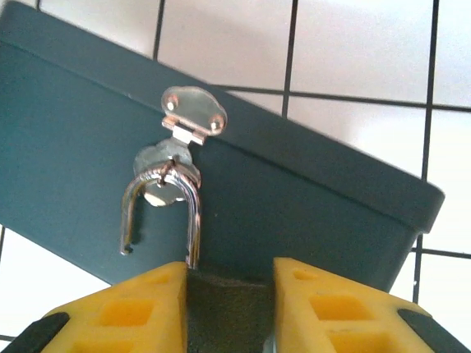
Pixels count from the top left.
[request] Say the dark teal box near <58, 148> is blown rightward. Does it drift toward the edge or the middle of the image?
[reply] The middle
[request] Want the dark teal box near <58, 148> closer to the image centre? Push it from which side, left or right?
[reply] Left
